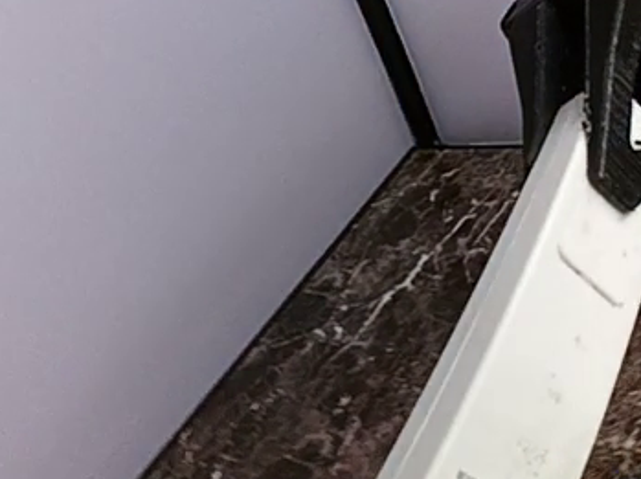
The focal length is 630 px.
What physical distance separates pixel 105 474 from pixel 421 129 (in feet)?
2.330

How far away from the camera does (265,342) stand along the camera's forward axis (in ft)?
2.519

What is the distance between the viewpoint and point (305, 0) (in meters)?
0.836

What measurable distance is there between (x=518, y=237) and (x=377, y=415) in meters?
0.493

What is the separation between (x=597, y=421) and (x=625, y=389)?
16.85 inches

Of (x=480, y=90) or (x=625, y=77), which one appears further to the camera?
(x=480, y=90)

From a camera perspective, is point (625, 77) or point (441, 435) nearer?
point (441, 435)

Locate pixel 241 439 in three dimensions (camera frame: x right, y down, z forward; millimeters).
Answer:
(-86, 214, 651)

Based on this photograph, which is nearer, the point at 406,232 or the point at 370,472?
the point at 370,472

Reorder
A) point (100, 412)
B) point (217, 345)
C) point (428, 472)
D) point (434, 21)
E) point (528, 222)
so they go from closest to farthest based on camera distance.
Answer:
1. point (428, 472)
2. point (528, 222)
3. point (100, 412)
4. point (217, 345)
5. point (434, 21)

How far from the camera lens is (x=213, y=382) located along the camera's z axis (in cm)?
76.7

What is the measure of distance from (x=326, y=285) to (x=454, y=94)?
1.266 feet

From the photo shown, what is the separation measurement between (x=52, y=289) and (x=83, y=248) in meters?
0.055

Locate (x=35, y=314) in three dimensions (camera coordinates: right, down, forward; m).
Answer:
(-0.292, 0.081, 0.601)

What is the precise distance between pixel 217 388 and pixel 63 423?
193 mm

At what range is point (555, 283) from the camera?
0.129m

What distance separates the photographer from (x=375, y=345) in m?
0.678

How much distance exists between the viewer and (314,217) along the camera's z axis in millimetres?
876

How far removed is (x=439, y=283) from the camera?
71.1 centimetres

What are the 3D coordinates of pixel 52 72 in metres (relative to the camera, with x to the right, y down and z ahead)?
(-0.278, -0.165, 0.593)

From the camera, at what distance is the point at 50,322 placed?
0.612 metres

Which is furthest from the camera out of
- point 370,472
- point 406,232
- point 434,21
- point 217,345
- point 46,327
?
point 434,21

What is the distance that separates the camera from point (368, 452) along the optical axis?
1.864 feet
